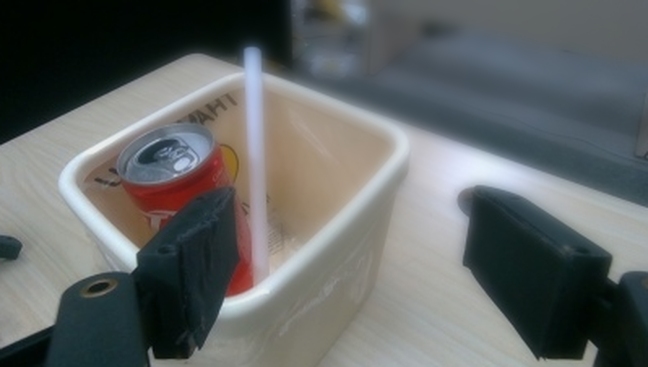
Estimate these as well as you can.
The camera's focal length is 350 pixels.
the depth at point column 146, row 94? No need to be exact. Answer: The camera sees point column 146, row 94 at a depth of 53 centimeters.
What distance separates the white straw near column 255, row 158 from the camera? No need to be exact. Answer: The white straw near column 255, row 158 is at a depth of 24 centimeters.
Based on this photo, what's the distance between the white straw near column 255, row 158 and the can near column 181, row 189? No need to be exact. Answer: A straight line from the white straw near column 255, row 158 to the can near column 181, row 189 would be 7 centimeters long.
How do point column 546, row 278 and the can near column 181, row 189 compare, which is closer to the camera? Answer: Of point column 546, row 278 and the can near column 181, row 189, the one in front from the camera's view is point column 546, row 278.
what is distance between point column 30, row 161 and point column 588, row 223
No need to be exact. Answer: The Euclidean distance from point column 30, row 161 to point column 588, row 223 measures 63 centimeters.
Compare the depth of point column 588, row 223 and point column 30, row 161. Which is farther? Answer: In terms of distance to the camera, between point column 588, row 223 and point column 30, row 161 the larger belongs to point column 30, row 161.
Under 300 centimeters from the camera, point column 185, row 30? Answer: Yes
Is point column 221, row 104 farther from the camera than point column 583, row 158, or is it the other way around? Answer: Between point column 221, row 104 and point column 583, row 158, the more distant from the lens is point column 583, row 158.
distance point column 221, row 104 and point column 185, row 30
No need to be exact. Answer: As the crow flies, point column 221, row 104 to point column 185, row 30 is 103 centimeters.
